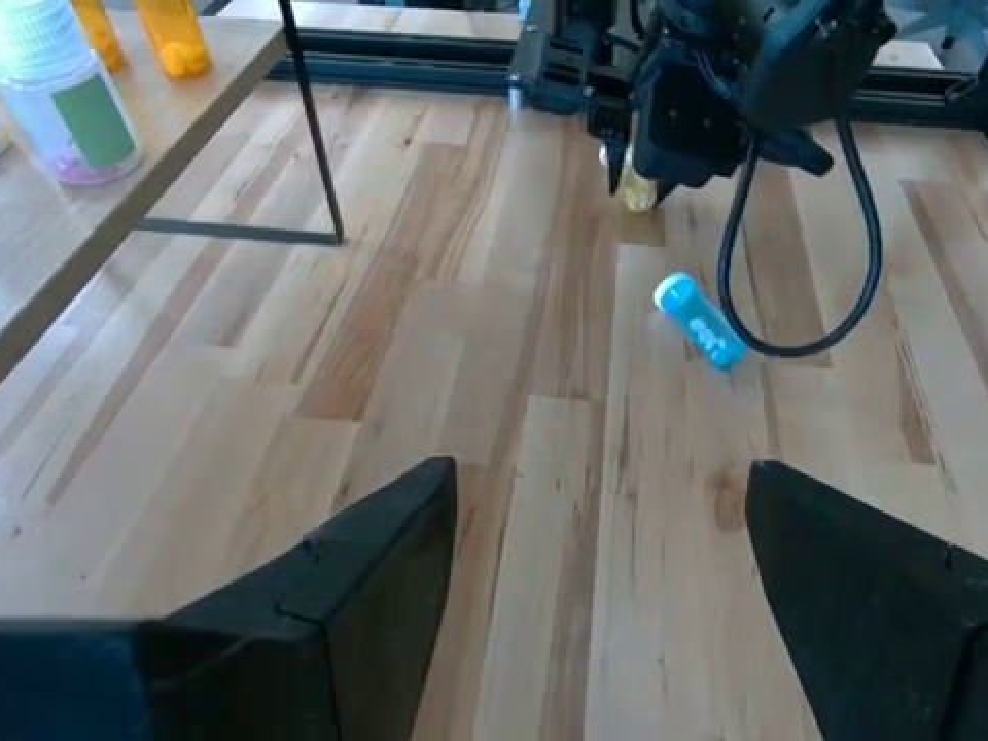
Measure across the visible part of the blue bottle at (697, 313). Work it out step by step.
True size ≈ 6.8 cm
Edge pixels: (665, 280), (741, 360)
Apparent size = √((741 − 665)² + (360 − 280)²) = 110 px
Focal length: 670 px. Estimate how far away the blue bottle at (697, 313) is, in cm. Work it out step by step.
Depth = focal length × true size ÷ apparent size = 670 × 6.8 ÷ 110 = 41.4 cm
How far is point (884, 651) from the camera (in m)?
0.071
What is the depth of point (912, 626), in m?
0.067
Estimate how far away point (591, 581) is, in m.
0.310
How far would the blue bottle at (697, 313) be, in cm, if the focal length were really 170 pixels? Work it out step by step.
Depth = focal length × true size ÷ apparent size = 170 × 6.8 ÷ 110 = 10.5 cm
